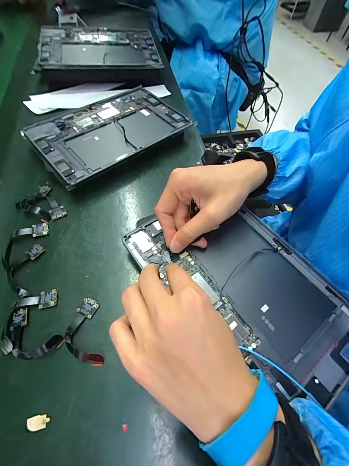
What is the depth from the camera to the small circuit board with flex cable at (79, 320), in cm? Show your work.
Opposite edges: (87, 297), (94, 365)
Real size parallel to the image plane ≈ 7.5 cm
Apparent size = √((94 - 87)² + (365 - 297)²) = 68 px
Focal length ≈ 200 px
Depth = focal length · real size / apparent size = 200 · 7.5 / 68 = 22.1 cm
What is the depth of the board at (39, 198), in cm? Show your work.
Opposite edges: (18, 208), (51, 187)
Real size parallel to the image plane ≈ 5.7 cm
Apparent size = √((51 - 18)² + (208 - 187)²) = 39 px
Depth = focal length · real size / apparent size = 200 · 5.7 / 39 = 29.2 cm
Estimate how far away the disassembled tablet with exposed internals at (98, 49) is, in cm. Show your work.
Opposite edges: (37, 49), (156, 46)
Real size parallel to the image plane ≈ 28.0 cm
Apparent size = √((156 - 37)² + (49 - 46)²) = 119 px
Depth = focal length · real size / apparent size = 200 · 28.0 / 119 = 47.1 cm
